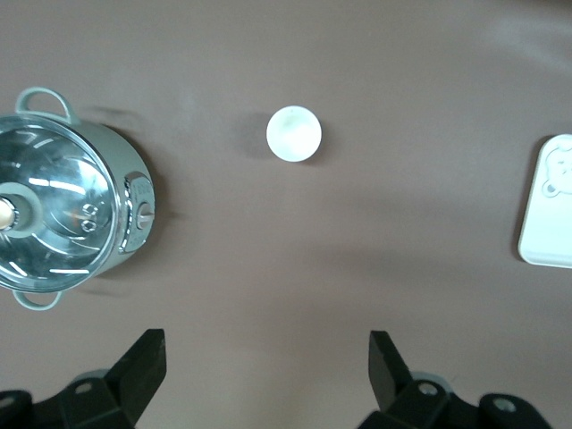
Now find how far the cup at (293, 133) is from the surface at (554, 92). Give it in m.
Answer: 0.436 m
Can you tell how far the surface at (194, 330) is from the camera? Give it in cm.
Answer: The depth is 63.0 cm.
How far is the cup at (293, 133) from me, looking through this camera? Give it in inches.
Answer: About 20.3 in.
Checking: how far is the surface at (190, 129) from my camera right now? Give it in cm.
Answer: It's 57.2 cm away.
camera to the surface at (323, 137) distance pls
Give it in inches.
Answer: The depth is 22.6 in.
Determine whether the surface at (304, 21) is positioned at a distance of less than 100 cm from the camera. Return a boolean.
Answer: true
